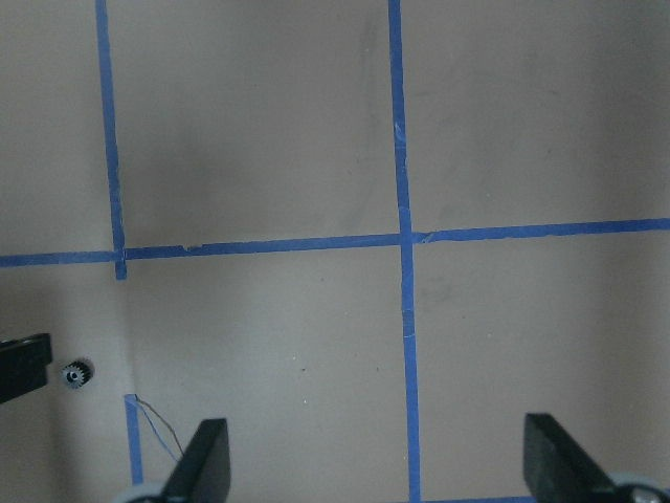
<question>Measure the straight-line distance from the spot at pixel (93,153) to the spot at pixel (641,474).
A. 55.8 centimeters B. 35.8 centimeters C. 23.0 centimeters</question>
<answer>A</answer>
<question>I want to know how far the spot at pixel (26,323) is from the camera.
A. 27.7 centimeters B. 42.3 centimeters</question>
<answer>B</answer>
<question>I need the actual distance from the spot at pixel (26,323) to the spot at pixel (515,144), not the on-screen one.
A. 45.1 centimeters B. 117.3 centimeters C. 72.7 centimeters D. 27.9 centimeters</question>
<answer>A</answer>
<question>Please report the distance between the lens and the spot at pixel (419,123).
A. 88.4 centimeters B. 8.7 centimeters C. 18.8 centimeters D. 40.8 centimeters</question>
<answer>D</answer>
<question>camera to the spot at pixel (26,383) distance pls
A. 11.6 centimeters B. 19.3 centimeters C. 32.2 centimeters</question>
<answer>C</answer>
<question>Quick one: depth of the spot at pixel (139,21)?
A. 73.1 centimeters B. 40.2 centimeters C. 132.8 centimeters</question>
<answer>B</answer>
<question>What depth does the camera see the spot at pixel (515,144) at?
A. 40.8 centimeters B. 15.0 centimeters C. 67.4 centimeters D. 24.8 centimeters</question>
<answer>A</answer>
